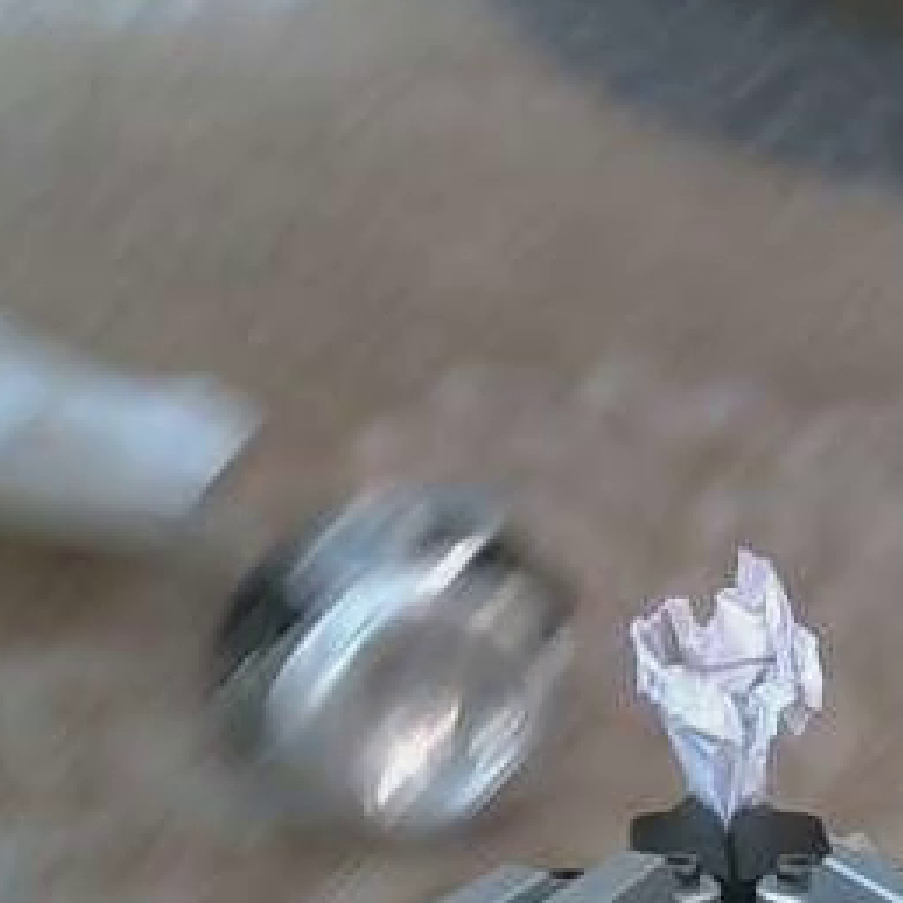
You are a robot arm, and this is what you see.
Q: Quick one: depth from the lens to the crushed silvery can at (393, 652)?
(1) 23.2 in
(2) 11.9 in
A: 2
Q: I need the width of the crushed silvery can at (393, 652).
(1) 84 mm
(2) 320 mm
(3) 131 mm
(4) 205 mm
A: 1
